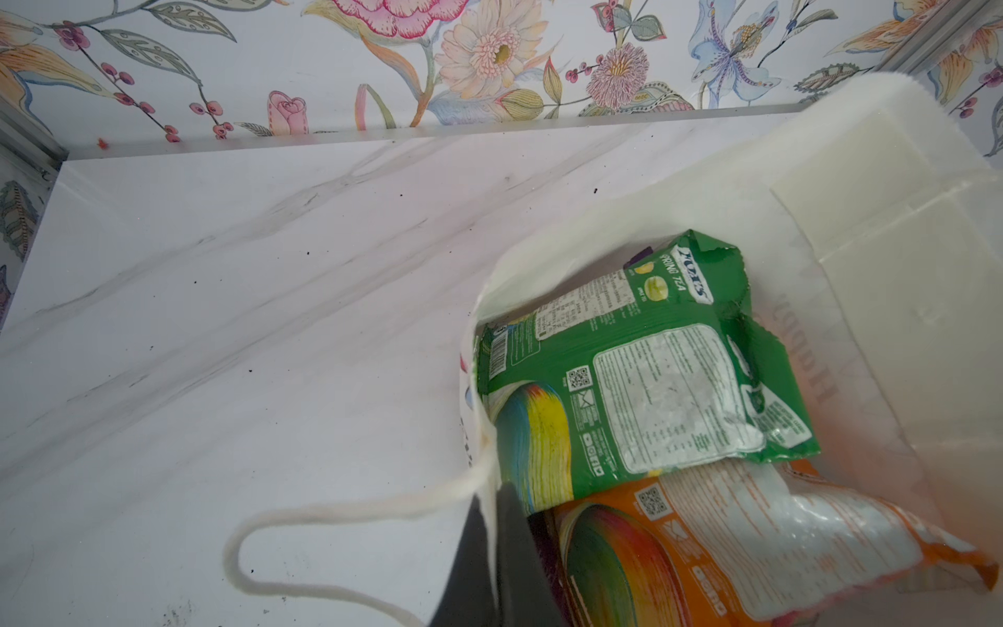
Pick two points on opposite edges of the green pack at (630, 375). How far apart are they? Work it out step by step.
Physical span: about 10.8 cm
Opposite edges: (597, 279), (663, 471)
Span in pixels = sqrt((663 - 597)^2 + (471 - 279)^2) = 203 px
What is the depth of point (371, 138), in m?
0.47
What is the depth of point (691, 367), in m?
0.16
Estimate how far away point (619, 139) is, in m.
0.50
